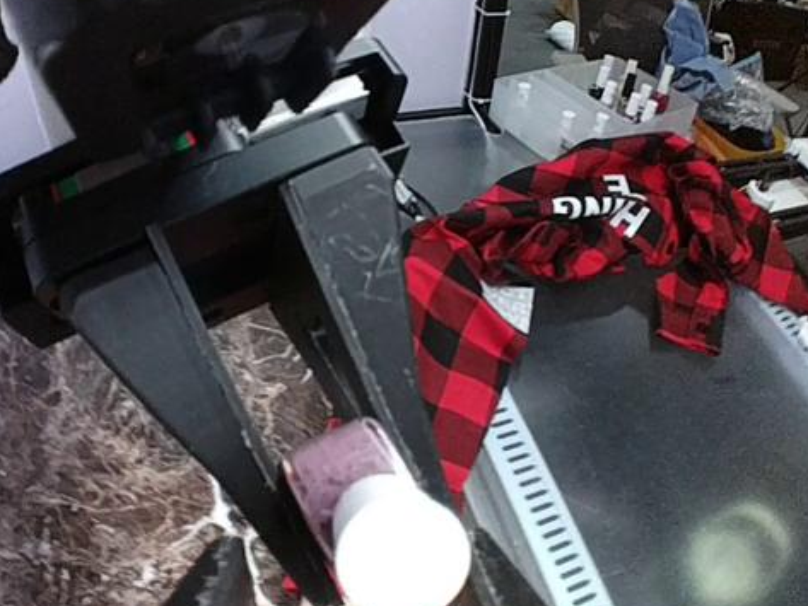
How far from the camera would you say the white cap located at x=402, y=545 is, in millimetres? A rough figure will do. Number only. -> 62
Which direction and how far sideways to align the fingertips with the white cap located at x=402, y=545, in millimetres? A rough figure will do. Number only. Positive means right. -> 5
